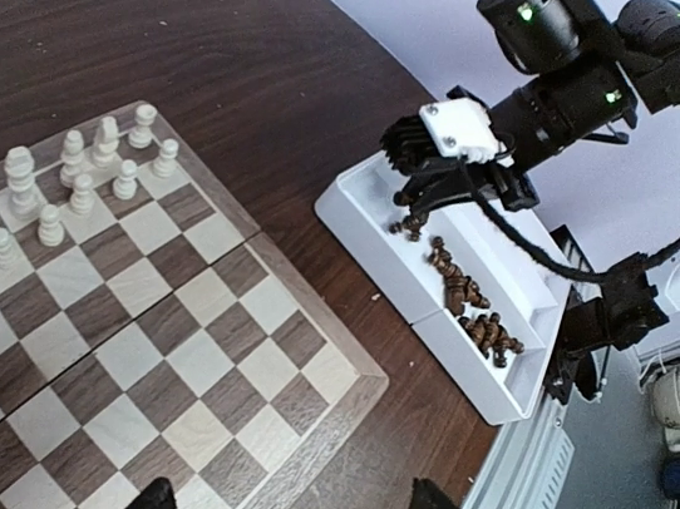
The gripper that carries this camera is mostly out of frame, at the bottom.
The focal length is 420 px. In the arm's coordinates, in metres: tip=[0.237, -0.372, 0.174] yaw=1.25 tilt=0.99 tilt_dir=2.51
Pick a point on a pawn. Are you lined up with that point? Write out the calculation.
Pawn: pixel (123, 186)
Spot straight below the gripper: (176, 491)
Error right in the picture ≈ -0.063 m
Error up in the picture ≈ 0.174 m
Picture right, in the arm's axes = (cos(yaw), sin(yaw)) = (cos(1.25), sin(1.25)) = (0.315, 0.949)
Picture up, in the arm's axes = (-sin(yaw), cos(yaw)) = (-0.949, 0.315)
Move = error right × picture right + error up × picture up = -0.063 × (0.315, 0.949) + 0.174 × (-0.949, 0.315) = (-0.185, -0.005) m
Goal = tip + move = (0.237, -0.372) + (-0.185, -0.005) = (0.052, -0.377) m
Length of the move = √((-0.185)² + (-0.005)²) = 0.185 m
Lined up (within 0.02 m)? 0.185 ≥ 0.02, so no
